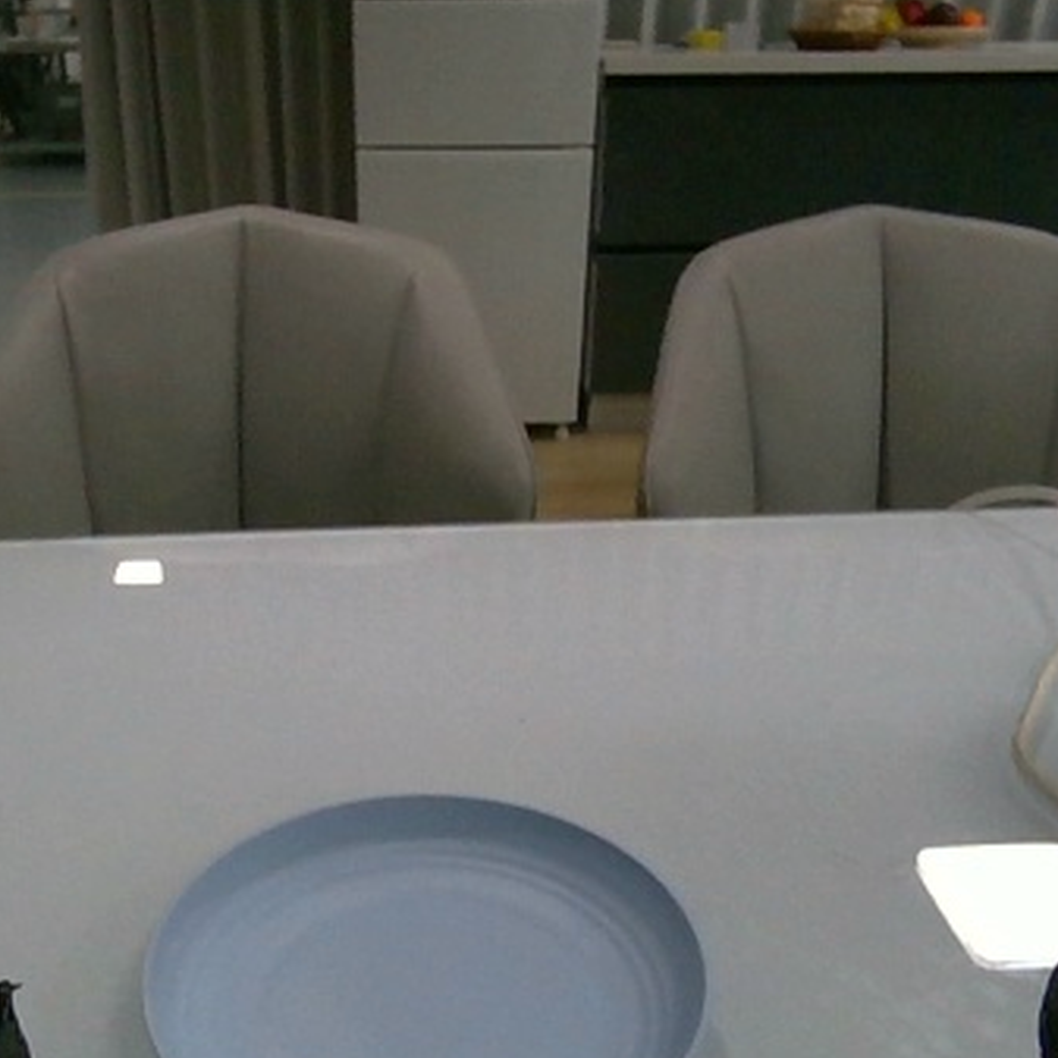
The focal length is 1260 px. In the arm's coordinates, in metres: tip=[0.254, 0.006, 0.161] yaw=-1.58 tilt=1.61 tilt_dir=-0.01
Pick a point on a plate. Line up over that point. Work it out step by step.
Plate: pixel (425, 984)
Going straight down, the gripper lands: below the image
Offset right in the image ~ 0.015 m
Offset up in the image ~ 0.288 m
Image right, in the arm's axes = (cos(yaw), sin(yaw)) = (cos(-1.58), sin(-1.58)) = (-0.009, -1.000)
Image up, in the arm's axes = (-sin(yaw), cos(yaw)) = (1.000, -0.009)
Move = offset right * image right + offset up * image up = 0.015 * (-0.009, -1.000) + 0.288 * (1.000, -0.009) = (0.288, -0.018) m
New position = tip + move = (0.254, 0.006) + (0.288, -0.018) = (0.542, -0.012) m
Length of the move = sqrt(0.288**2 + (-0.018)**2) = 0.289 m
Already lined up (within 0.02 m)? 0.289 >= 0.02, so no
